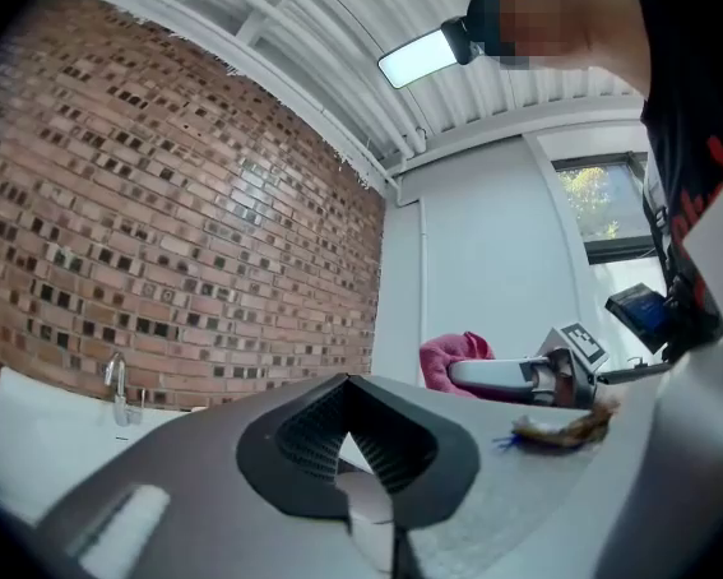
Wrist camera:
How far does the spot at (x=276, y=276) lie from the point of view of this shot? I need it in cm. 88.5
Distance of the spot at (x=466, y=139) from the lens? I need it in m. 1.194
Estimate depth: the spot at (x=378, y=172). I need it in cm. 171.8
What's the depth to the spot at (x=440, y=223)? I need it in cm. 134.5
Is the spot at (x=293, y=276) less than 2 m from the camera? Yes
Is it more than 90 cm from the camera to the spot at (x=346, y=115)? Yes
